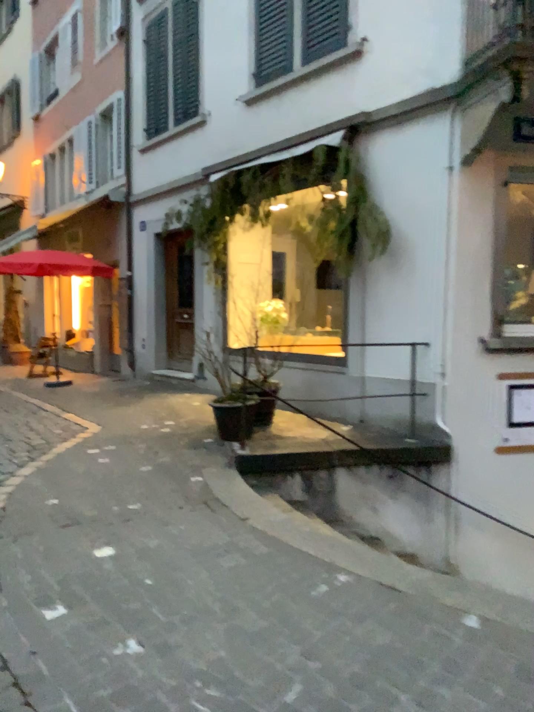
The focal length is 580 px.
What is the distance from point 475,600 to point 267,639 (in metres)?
0.99

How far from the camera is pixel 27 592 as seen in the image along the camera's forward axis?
9.07ft

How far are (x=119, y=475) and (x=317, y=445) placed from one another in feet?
5.34

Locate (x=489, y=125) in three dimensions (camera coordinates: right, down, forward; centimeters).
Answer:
(172, -172, 448)

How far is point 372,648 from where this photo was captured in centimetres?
224

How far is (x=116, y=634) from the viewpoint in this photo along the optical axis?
238cm

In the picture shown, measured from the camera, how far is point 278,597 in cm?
264

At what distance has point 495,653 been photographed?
2.20 metres

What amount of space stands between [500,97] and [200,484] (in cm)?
370

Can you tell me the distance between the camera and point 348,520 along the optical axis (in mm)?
4223

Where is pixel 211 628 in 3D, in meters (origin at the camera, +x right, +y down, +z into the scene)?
(-0.22, 1.15, 2.40)

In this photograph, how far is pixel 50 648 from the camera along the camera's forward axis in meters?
2.30

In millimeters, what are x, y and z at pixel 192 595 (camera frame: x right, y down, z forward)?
(-340, 1137, 2678)

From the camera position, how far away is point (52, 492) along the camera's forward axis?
13.9 ft

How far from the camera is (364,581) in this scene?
2.81 m
